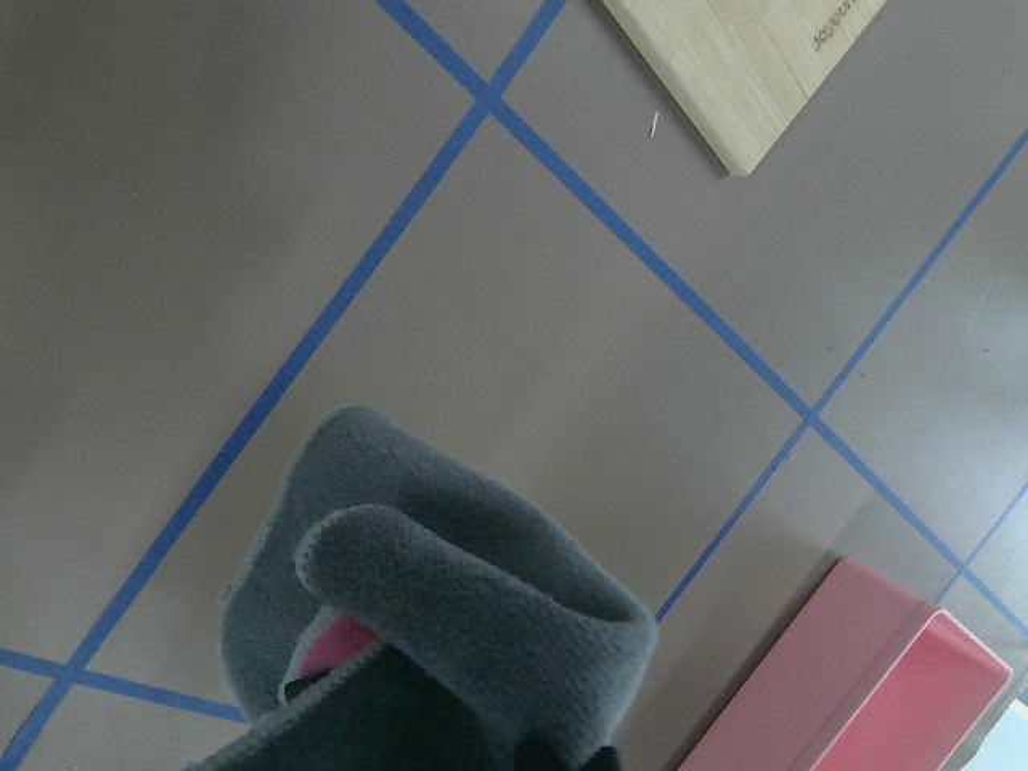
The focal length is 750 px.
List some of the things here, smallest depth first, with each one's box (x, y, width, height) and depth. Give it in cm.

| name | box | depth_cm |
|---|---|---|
| wooden board | [604, 0, 281, 175] | 45.2 |
| pink box | [679, 559, 333, 212] | 65.4 |

